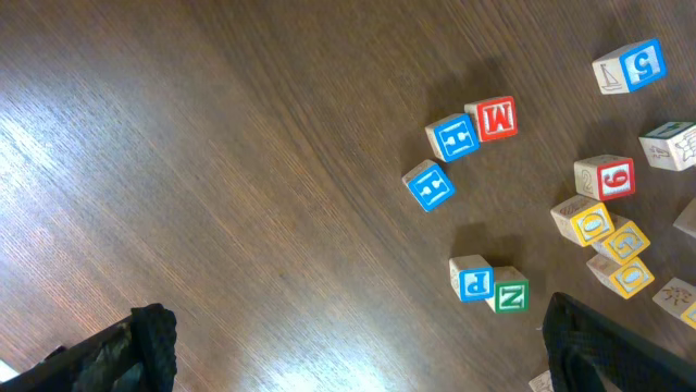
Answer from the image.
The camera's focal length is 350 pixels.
Query: If the gripper pushed the green-faced cube at pixel x=508, y=301 sideways away from itself, which way would the green-faced cube at pixel x=508, y=301 slide, left or right, from the camera's view?
Result: right
Query: The red-faced cube at pixel x=492, y=112 should sit in the middle of the final image. Trimming is not allowed, only adding canvas: which side, left or right?
Result: right
Query: If you index the photo as a matrix with rows counted from the top, does the red-faced cube at pixel x=492, y=112 sit in a later row than the green-faced cube at pixel x=508, y=301?
Result: no
Query: If this photo were flipped upside down, would the green-faced cube at pixel x=508, y=301 appear below the blue-faced cube at pixel x=429, y=184?
Result: no
